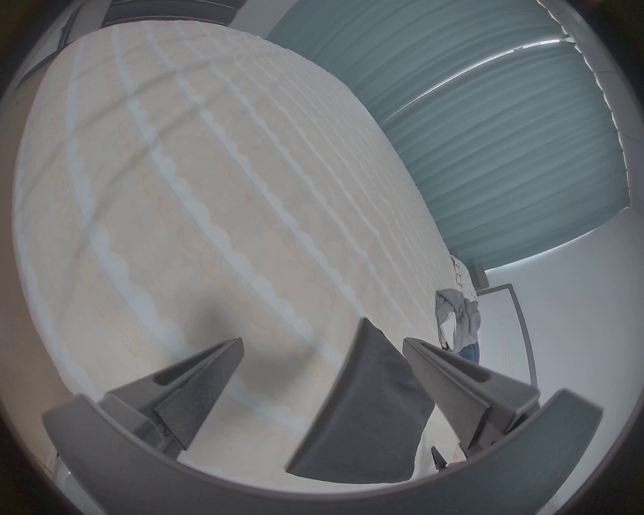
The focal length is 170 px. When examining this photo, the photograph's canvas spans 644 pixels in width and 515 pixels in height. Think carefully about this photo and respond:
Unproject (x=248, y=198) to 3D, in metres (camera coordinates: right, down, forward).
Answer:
(-0.074, -0.060, 0.164)

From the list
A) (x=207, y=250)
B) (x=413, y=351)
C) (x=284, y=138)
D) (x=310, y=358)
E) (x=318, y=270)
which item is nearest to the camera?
(x=413, y=351)

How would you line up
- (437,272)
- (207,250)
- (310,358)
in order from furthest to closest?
(437,272), (310,358), (207,250)

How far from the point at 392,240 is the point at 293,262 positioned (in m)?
0.28

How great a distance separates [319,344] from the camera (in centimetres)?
16.8

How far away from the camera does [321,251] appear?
21.2 cm

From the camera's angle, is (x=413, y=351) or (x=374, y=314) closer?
(x=413, y=351)

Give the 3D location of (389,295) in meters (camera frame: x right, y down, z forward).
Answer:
(0.124, 0.069, 0.298)

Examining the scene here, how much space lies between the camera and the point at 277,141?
0.22 metres

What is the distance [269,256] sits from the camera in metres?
0.16

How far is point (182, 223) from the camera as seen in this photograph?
114 mm

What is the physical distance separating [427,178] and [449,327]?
1312 millimetres

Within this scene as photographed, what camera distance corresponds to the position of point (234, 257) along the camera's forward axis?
0.452ft

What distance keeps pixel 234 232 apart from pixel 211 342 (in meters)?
0.09

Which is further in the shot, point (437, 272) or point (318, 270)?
point (437, 272)

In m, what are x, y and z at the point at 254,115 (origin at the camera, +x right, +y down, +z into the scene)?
(-0.099, -0.208, 0.201)

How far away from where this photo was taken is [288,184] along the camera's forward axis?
0.685 feet

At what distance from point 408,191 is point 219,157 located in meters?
0.79

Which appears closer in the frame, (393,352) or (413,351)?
(413,351)

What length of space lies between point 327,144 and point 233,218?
27.7cm

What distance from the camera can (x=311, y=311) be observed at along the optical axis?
174 mm

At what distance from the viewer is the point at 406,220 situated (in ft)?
1.72

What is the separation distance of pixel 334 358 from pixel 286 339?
6.7cm
